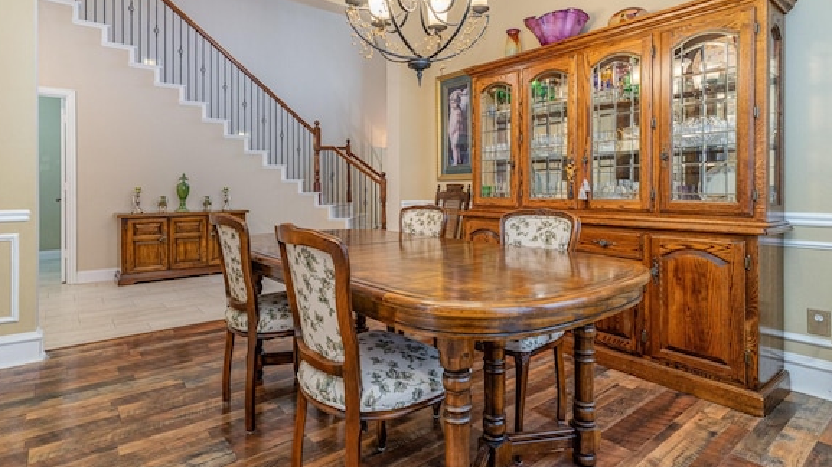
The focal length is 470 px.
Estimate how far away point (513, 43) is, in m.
3.568
